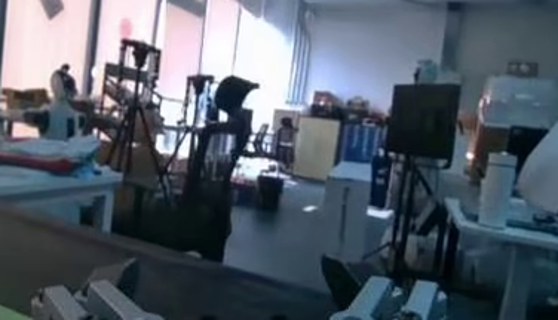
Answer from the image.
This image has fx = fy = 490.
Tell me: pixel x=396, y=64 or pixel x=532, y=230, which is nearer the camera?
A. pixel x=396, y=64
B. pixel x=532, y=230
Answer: B
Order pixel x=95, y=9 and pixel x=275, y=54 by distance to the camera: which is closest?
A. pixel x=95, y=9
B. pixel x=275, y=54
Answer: A
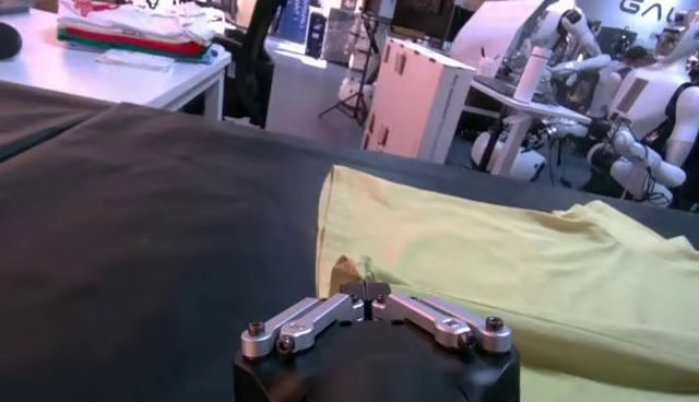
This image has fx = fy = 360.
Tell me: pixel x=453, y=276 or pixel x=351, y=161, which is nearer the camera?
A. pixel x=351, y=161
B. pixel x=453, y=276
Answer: B
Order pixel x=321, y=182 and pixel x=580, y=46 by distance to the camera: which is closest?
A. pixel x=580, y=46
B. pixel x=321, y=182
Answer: B
